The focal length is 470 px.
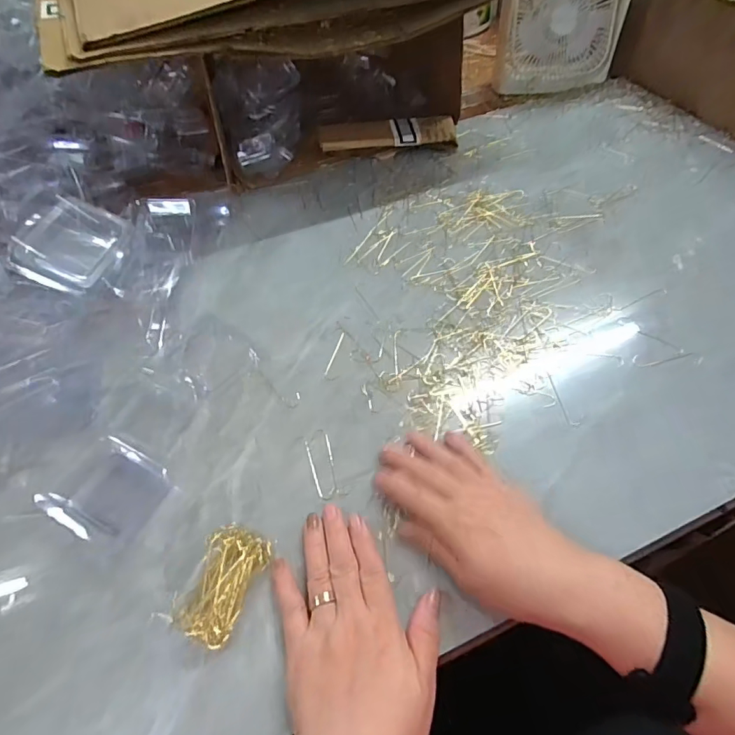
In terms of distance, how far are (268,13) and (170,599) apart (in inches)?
21.81

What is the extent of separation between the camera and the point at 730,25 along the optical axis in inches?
23.47

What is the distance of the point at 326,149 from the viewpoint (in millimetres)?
645

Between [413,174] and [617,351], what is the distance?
36.5 centimetres

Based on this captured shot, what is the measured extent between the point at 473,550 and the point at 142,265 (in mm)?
451

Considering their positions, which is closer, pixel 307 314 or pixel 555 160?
pixel 307 314

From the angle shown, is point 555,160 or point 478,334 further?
point 555,160

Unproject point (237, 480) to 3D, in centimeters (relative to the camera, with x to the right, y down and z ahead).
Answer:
(-10.8, 9.2, 40.4)

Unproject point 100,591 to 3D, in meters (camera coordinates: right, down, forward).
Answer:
(-0.196, 0.163, 0.368)

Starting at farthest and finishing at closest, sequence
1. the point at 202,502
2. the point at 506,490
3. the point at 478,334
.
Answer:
1. the point at 478,334
2. the point at 202,502
3. the point at 506,490

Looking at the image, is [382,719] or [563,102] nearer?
[382,719]

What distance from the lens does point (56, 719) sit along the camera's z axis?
32.6 centimetres

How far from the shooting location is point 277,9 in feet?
1.571

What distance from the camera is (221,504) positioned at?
1.289 ft

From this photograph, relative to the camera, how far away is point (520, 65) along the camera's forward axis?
2.506 feet

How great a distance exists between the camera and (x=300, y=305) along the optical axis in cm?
51.2

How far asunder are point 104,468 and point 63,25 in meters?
0.439

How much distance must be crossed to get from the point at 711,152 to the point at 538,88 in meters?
0.312

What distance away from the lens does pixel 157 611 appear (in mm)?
350

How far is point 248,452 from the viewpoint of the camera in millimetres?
418

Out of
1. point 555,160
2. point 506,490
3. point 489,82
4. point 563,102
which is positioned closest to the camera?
point 506,490

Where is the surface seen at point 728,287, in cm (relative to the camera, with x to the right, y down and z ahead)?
(38.5, -8.6, 48.2)

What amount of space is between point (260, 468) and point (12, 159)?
0.453 m
